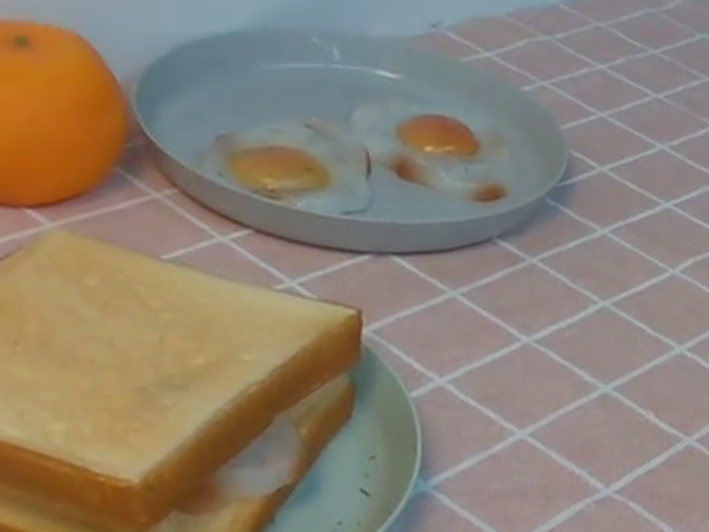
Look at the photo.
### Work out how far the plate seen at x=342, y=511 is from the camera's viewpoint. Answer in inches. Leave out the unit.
20.4

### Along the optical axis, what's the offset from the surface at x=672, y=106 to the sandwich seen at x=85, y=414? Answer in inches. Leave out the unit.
-17.2

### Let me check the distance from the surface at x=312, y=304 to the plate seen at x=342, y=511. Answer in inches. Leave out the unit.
2.8

